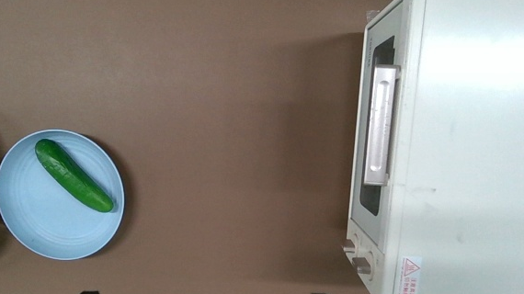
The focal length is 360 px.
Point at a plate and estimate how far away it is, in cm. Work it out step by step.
Location: (42, 215)
Opposite edges: (60, 130), (60, 259)
Apparent size = 259 - 130 = 129 px
Physical size: about 22.6 cm
Depth = focal length * physical size / apparent size = 360 * 22.6 / 129 = 63.1 cm
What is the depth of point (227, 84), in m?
0.583
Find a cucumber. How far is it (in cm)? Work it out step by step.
Location: (57, 162)
Opposite edges: (37, 142), (106, 211)
Apparent size = sqrt((106 - 37)^2 + (211 - 142)^2) = 98 px
Physical size: about 16.0 cm
Depth = focal length * physical size / apparent size = 360 * 16.0 / 98 = 58.8 cm
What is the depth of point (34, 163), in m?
0.608
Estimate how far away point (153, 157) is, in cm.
60.7
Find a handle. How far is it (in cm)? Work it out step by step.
Location: (386, 73)
Opposite edges: (373, 185), (386, 65)
Apparent size = sqrt((386 - 373)^2 + (185 - 65)^2) = 121 px
Physical size: about 13.3 cm
Depth = focal length * physical size / apparent size = 360 * 13.3 / 121 = 39.6 cm
